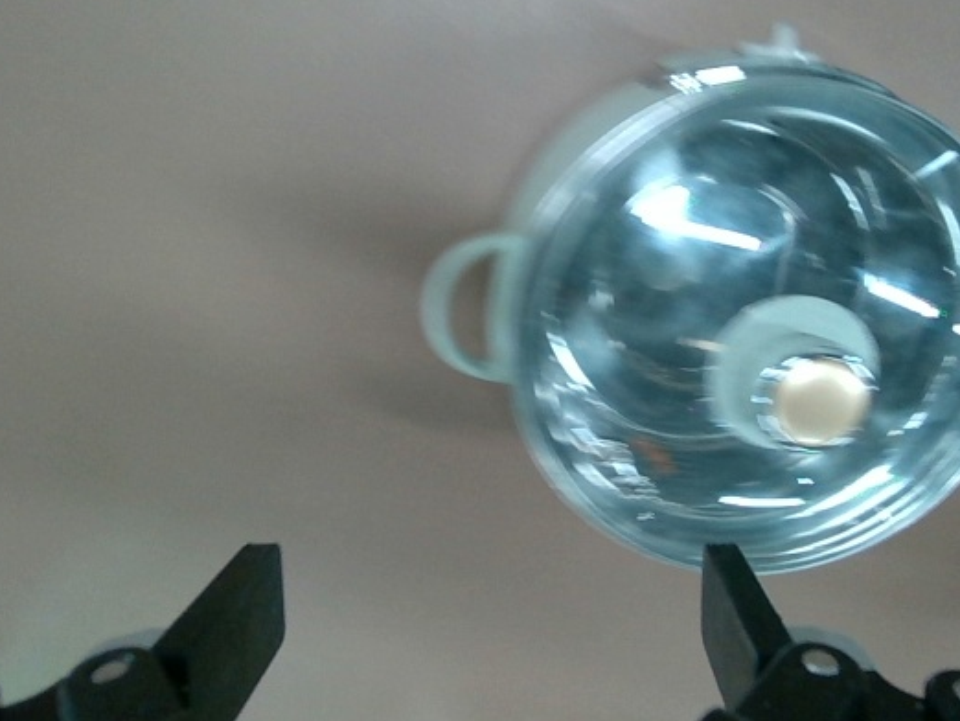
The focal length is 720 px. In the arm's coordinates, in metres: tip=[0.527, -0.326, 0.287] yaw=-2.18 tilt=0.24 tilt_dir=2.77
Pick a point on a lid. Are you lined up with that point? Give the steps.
Lid: at (773, 313)
Where the gripper would land: (493, 309)
Offset right in the picture ≈ 0.110 m
Offset up in the picture ≈ 0.011 m
Picture right, in the arm's axes = (cos(yaw), sin(yaw)) = (cos(-2.18), sin(-2.18)) = (-0.572, -0.820)
Picture up, in the arm's axes = (-sin(yaw), cos(yaw)) = (0.820, -0.572)
Move = offset right * picture right + offset up * picture up = 0.110 * (-0.572, -0.820) + 0.011 * (0.820, -0.572) = (-0.054, -0.096) m
Target = tip + move = (0.527, -0.326) + (-0.054, -0.096) = (0.473, -0.422) m
Distance to move = sqrt((-0.054)^2 + (-0.096)^2) = 0.110 m
Lined up (within 0.02 m)? 0.110 >= 0.02, so no
